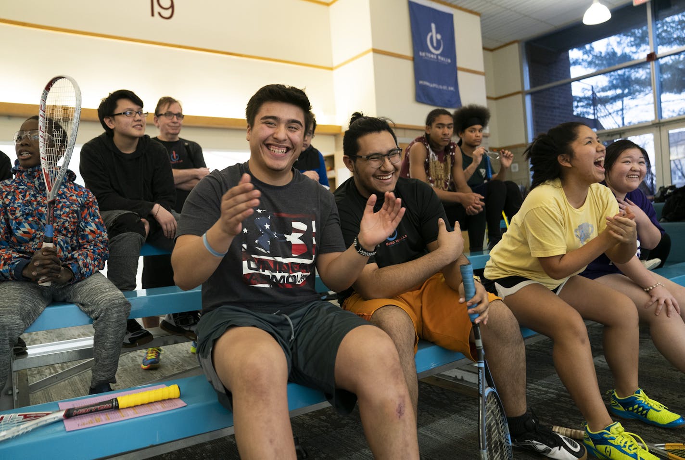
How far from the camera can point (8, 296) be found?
1688 millimetres

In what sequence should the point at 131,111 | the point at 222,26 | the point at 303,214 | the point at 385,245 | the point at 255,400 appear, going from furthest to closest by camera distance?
the point at 222,26, the point at 131,111, the point at 385,245, the point at 303,214, the point at 255,400

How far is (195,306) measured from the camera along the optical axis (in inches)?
83.8

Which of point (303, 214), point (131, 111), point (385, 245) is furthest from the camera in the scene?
point (131, 111)

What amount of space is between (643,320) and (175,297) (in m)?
1.93

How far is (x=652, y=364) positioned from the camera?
8.65 feet

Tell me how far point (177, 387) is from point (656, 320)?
6.04 ft

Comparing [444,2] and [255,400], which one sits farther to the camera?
[444,2]

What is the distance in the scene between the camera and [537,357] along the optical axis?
2.98 m

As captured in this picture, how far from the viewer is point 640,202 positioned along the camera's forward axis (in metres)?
2.75

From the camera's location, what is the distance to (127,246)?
2326 millimetres

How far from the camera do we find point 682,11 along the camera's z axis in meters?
7.49

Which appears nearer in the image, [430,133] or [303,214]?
[303,214]

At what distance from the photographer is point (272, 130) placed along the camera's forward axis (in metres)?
1.54

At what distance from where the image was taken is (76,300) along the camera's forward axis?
1.86 meters

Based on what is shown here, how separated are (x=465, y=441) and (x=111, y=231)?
180cm

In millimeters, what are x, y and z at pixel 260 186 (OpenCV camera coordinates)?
(-253, -134, 1556)

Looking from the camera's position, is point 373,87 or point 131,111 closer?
point 131,111

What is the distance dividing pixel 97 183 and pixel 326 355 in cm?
176

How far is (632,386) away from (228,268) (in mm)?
1595

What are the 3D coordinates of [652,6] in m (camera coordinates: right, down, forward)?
(4.77, -3.45, 7.78)

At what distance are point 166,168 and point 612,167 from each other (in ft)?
7.72

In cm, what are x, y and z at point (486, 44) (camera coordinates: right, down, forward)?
(269, -345, 942)
